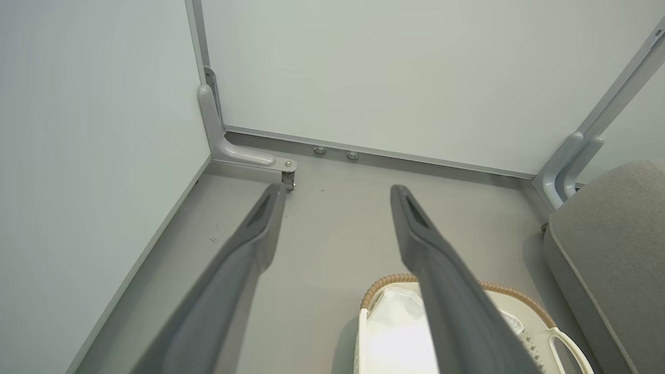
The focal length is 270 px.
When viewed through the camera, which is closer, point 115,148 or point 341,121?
point 115,148

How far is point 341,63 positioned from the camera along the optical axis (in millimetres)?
592

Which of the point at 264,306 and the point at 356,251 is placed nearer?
the point at 264,306

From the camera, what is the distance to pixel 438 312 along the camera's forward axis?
0.067 metres

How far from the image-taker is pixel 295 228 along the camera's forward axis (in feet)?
2.034

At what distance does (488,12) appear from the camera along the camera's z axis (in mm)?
503

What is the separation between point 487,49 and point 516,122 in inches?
8.76

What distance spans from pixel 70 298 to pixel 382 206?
0.607 metres

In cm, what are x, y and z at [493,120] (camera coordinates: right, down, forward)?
(40.8, -16.9, 66.7)

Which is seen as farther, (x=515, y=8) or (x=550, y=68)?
(x=550, y=68)

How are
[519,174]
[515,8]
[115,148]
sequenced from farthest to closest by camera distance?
[519,174] > [515,8] > [115,148]

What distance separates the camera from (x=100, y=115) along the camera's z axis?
0.303m

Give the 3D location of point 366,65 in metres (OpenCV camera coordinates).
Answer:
(0.077, -0.277, 0.592)

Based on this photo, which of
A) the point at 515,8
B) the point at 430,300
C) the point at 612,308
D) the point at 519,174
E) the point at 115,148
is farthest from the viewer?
the point at 519,174

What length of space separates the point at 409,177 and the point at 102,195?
0.715 meters

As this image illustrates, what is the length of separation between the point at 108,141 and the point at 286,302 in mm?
382

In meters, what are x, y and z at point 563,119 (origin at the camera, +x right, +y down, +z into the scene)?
(0.584, -0.170, 0.652)

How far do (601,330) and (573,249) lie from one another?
143mm

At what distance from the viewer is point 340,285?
0.539 metres

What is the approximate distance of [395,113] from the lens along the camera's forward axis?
67.1cm

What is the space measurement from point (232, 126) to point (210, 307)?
737 millimetres

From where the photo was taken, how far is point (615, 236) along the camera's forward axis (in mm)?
438

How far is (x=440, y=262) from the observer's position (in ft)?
0.242
